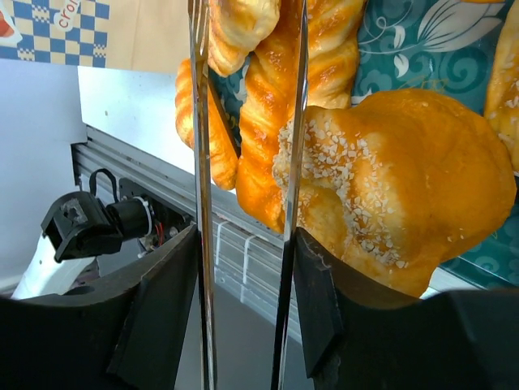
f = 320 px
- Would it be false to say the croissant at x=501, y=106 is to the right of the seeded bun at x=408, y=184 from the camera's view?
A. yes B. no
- B
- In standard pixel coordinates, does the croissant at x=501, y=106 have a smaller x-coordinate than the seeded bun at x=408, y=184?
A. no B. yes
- A
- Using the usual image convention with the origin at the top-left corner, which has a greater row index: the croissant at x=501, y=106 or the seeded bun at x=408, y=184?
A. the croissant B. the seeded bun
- B
